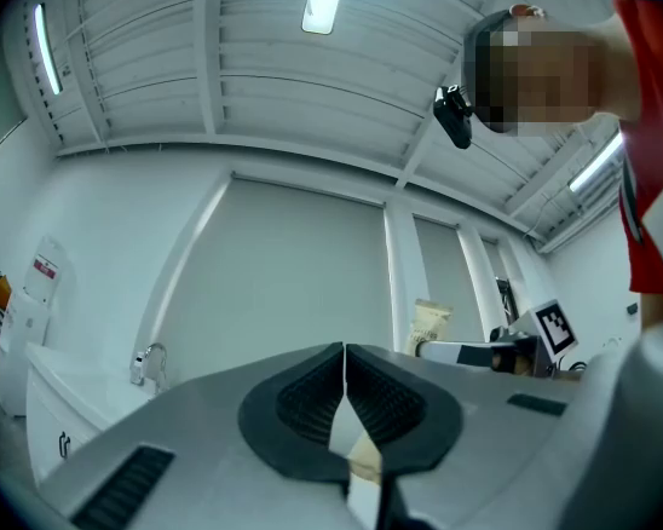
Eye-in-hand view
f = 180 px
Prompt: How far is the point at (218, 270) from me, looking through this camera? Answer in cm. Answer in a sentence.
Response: The point at (218, 270) is at a depth of 114 centimeters.

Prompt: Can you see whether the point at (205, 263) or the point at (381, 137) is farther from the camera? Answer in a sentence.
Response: Between the point at (205, 263) and the point at (381, 137), the one lying at greater depth is the point at (381, 137).

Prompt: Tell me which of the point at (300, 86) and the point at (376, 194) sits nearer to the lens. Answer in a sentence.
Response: Looking at the point at (300, 86) and the point at (376, 194), what sits nearer the lens is the point at (300, 86).

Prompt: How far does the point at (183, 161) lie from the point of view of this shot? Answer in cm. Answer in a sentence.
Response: The photo places the point at (183, 161) at a depth of 130 centimeters.

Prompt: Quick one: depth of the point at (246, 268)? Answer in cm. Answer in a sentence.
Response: The point at (246, 268) lies at roughly 119 centimeters from the camera.

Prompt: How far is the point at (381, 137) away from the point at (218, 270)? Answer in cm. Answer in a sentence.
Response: The distance separating the point at (381, 137) and the point at (218, 270) is roughly 174 centimeters.

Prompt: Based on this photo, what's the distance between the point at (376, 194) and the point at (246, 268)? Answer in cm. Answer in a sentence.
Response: Measured in 3D, the distance from the point at (376, 194) to the point at (246, 268) is 130 centimeters.

